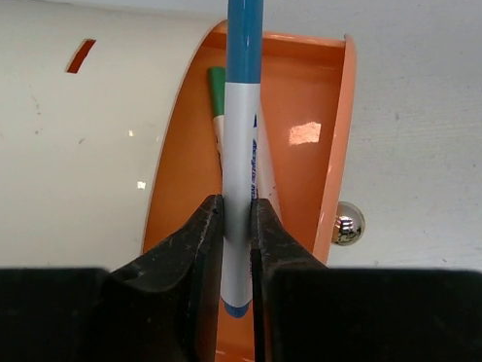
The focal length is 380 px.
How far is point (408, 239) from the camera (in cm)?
38.4
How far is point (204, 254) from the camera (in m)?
0.091
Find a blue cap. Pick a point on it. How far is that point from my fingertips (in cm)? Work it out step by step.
Where the fingertips would meet: at (239, 206), depth ≈ 14.9 cm
Blue cap: at (244, 40), depth ≈ 13.4 cm
Forward = object depth − fingertip depth = 13.4 − 14.9 = -1.5 cm
Right of the fingertips ≈ 0.2 cm
Down from the fingertips ≈ -6.0 cm
Distance = √(forward² + right² + down²) = √((-1.5)² + 0.2² + (-6.0)²) = 6.2 cm
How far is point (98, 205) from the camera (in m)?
0.166
